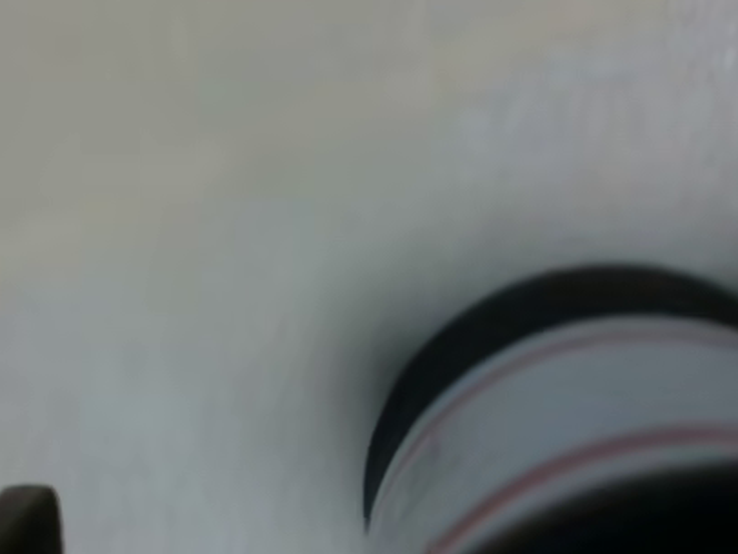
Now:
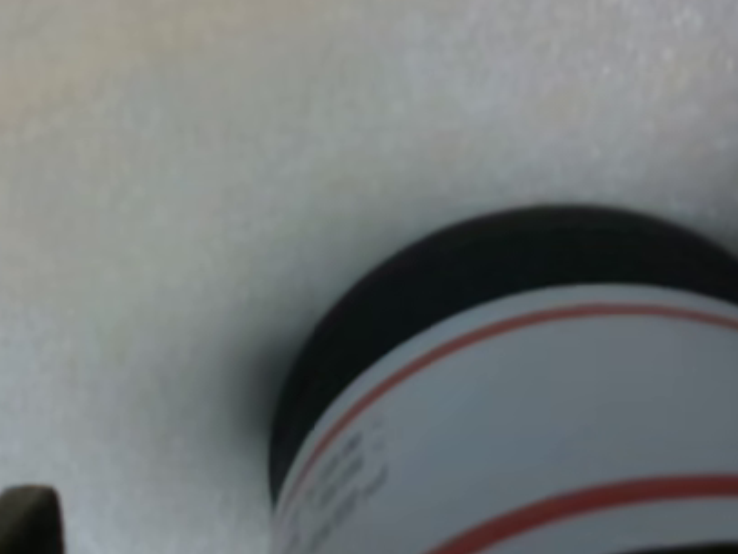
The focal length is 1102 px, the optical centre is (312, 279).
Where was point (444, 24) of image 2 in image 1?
[494, 120]
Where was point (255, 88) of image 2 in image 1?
[342, 180]
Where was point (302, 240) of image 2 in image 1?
[386, 305]
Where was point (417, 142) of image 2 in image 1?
[478, 218]
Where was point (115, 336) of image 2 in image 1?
[231, 396]
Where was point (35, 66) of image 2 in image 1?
[164, 173]
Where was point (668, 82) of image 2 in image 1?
[685, 157]
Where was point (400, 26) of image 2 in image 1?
[459, 124]
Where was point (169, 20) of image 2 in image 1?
[271, 130]
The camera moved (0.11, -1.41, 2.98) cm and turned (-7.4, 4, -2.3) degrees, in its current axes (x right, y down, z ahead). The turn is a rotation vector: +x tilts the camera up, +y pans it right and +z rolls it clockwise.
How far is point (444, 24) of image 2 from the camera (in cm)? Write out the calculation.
In image 1: (494, 120)
Lens distortion: small
With the camera's turn undone = (494, 120) rotated by (7.4, -4, 2.3) degrees = (429, -21)
Parallax in y = -21 - 24 = -45 px
Pixels from centre = -21 - 279 = -300 px
Depth = (focal length * move down - pixels from centre * move ahead) / parallax = (1102 * (-1.41) - (-300) * 2.98) / (-45) = (-1553.82 - (-894)) / (-45) = -659.82 / (-45) = 14.7 cm
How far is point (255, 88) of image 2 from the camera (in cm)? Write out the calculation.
In image 1: (342, 180)
Lens distortion: small
With the camera's turn undone = (342, 180) rotated by (7.4, -4, 2.3) degrees = (272, 34)
Parallax in y = 34 - 88 = -54 px
Pixels from centre = 34 - 279 = -245 px
Depth = (focal length * move down - pixels from centre * move ahead) / parallax = (1102 * (-1.41) - (-245) * 2.98) / (-54) = (-1553.82 - (-730.1)) / (-54) = -823.72 / (-54) = 15.3 cm
